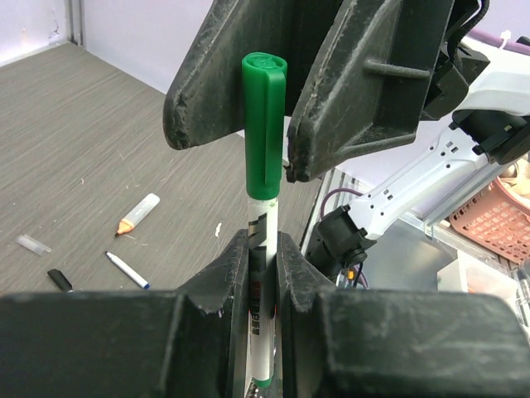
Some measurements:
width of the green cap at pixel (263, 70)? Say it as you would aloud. Ten millimetres.
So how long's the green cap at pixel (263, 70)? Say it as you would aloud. Forty-two millimetres.
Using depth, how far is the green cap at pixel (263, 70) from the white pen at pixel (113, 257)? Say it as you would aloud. Four hundred seventy-eight millimetres.
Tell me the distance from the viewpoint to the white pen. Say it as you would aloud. Four hundred eighty-six millimetres.
